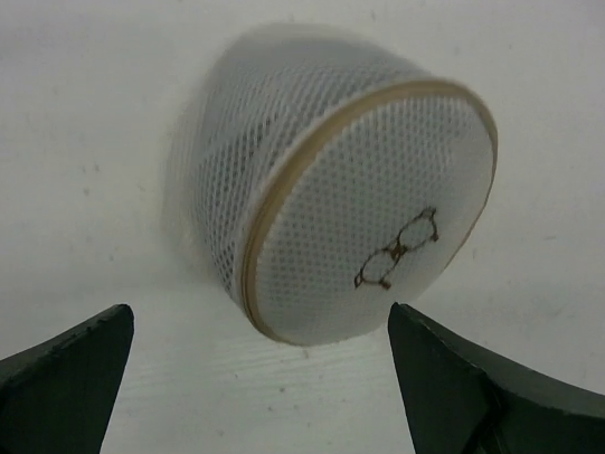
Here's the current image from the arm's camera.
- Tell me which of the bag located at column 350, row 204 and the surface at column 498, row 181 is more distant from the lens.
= surface at column 498, row 181
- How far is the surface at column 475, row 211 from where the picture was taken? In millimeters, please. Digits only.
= 257
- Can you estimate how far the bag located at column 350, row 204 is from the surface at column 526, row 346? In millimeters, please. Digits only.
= 225
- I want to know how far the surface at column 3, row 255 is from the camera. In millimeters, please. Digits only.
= 265
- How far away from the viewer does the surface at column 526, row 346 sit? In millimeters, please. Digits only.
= 331
